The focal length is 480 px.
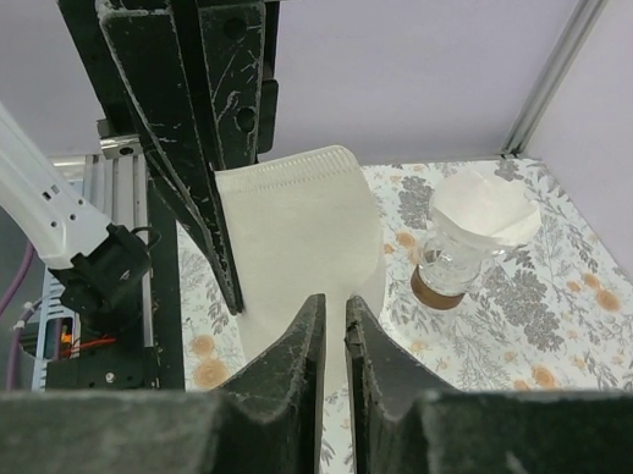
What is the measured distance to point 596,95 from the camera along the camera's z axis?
0.787 meters

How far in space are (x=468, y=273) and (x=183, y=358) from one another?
35.3 cm

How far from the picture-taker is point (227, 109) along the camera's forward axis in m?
0.177

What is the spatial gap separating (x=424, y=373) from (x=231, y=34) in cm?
12.8

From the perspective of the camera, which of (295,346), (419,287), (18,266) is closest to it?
(295,346)

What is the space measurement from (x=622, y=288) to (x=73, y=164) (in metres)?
0.901

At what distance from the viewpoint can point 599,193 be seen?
31.73 inches

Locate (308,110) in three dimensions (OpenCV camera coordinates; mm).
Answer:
(-13, -215, 825)

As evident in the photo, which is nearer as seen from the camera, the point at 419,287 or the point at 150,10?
the point at 150,10

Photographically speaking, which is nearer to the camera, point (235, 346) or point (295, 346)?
point (295, 346)

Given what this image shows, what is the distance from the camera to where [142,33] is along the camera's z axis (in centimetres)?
15.1

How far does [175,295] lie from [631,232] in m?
0.714

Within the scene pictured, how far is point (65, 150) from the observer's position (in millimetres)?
780

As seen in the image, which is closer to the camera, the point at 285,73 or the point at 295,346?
the point at 295,346

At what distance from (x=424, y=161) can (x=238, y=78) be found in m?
0.846

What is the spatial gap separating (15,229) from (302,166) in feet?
2.117

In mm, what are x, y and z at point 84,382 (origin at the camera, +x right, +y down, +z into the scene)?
(-257, 162, 537)

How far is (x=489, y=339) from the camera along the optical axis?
65.1 centimetres

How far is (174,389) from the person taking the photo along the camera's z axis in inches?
22.08

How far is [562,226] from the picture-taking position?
82.2 cm

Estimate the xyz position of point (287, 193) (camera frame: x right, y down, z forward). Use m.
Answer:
(-0.010, -0.016, 0.177)

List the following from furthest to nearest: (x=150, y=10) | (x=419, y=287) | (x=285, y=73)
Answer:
(x=285, y=73), (x=419, y=287), (x=150, y=10)

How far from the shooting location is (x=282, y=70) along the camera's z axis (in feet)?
2.492
